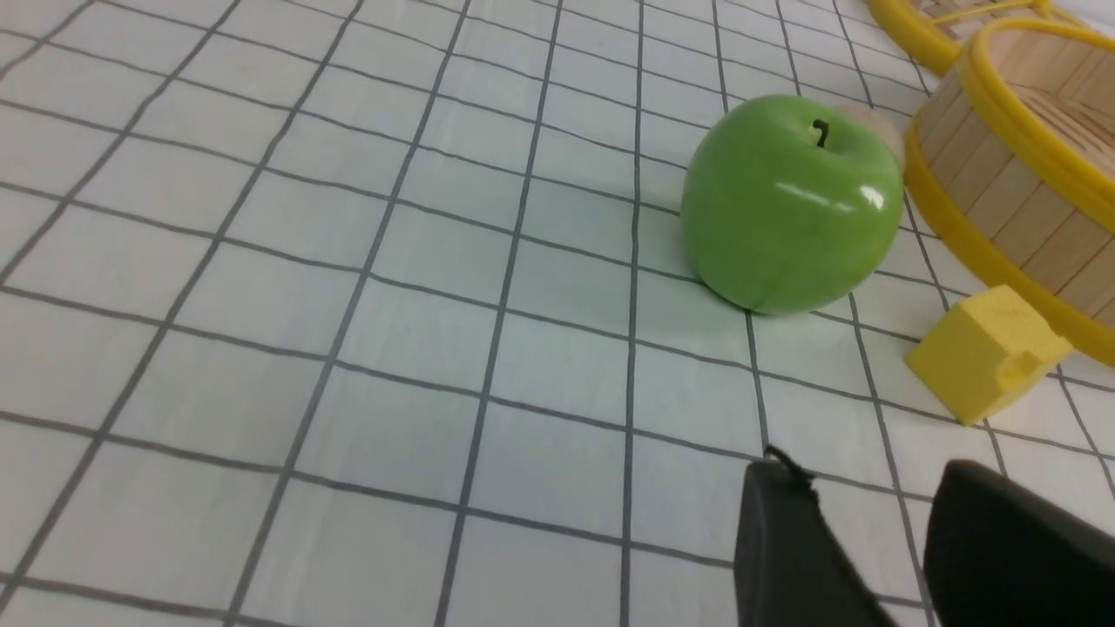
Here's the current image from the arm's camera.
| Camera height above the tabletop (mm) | 198 |
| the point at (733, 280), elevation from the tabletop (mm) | 17 |
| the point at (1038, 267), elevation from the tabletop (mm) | 24 |
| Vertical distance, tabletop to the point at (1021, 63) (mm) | 43 |
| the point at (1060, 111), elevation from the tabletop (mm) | 29 |
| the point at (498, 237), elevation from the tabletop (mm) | 0 |
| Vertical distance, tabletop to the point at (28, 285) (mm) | 0 |
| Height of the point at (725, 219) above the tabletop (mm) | 37 |
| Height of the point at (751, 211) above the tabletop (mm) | 46 |
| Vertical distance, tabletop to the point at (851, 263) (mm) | 42 |
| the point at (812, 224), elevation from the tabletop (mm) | 52 |
